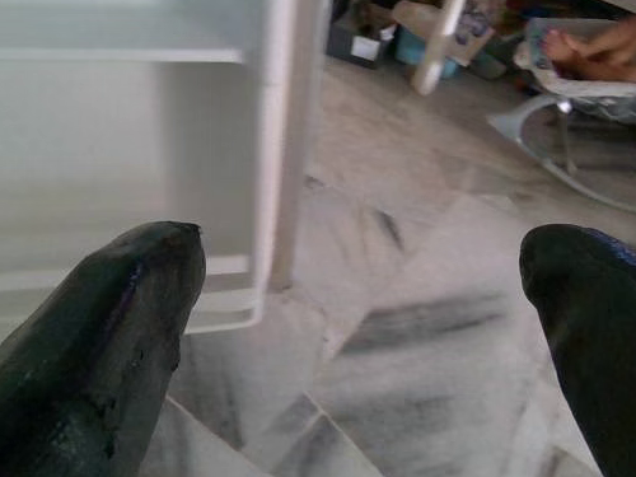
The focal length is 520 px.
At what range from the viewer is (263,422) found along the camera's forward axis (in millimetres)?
817

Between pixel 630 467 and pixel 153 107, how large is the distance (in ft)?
1.39

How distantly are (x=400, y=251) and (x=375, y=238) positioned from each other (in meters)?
0.06

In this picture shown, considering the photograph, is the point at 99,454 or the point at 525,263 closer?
the point at 99,454

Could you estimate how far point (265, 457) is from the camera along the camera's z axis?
30.91 inches

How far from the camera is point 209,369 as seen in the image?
33.76 inches

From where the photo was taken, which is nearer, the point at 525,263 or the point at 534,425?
the point at 525,263

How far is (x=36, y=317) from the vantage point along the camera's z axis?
2.61 inches

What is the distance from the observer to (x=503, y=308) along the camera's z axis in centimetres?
101.6

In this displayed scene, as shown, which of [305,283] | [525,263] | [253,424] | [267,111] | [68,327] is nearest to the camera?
[68,327]

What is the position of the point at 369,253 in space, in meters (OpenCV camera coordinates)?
(0.104, 0.030, 1.053)

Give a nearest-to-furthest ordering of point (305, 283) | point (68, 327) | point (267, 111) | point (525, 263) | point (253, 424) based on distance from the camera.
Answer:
1. point (68, 327)
2. point (525, 263)
3. point (267, 111)
4. point (253, 424)
5. point (305, 283)

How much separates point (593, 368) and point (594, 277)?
14 mm

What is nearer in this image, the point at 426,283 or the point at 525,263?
the point at 525,263

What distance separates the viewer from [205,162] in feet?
1.52

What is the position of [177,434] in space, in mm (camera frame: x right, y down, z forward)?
(-210, 292, 787)

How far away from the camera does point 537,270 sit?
0.317 feet

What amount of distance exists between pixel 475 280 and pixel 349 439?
1.382ft

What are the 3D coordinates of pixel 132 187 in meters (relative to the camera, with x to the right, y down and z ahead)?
(-0.175, -0.048, 0.487)

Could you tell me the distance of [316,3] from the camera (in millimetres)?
335

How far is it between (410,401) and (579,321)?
83.6cm

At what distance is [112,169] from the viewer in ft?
1.54

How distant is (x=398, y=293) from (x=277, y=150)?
2.106 ft
